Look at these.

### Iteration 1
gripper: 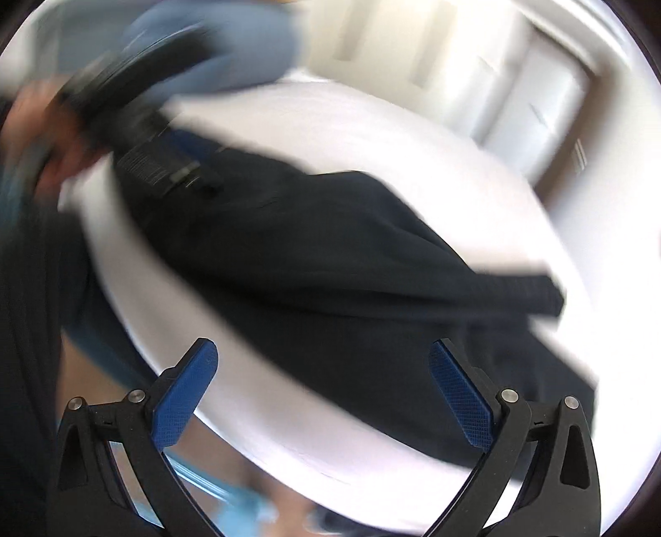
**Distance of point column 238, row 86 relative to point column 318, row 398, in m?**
0.99 m

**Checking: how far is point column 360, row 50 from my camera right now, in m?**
1.87 m

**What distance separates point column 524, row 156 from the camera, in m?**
2.30 m


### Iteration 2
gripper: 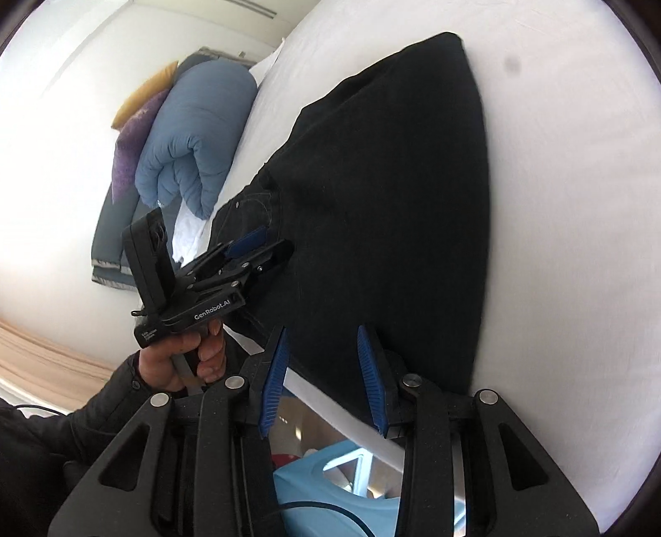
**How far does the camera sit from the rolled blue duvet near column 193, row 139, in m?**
0.72 m

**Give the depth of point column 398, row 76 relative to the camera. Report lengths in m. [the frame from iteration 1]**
1.86 m

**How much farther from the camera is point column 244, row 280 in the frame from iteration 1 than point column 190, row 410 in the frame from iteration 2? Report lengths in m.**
0.15 m

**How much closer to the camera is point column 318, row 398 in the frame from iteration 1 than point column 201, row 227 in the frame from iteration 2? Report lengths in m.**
0.87 m

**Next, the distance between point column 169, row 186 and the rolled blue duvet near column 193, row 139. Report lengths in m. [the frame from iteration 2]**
0.36 m

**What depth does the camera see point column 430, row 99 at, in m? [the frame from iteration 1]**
1.84 m

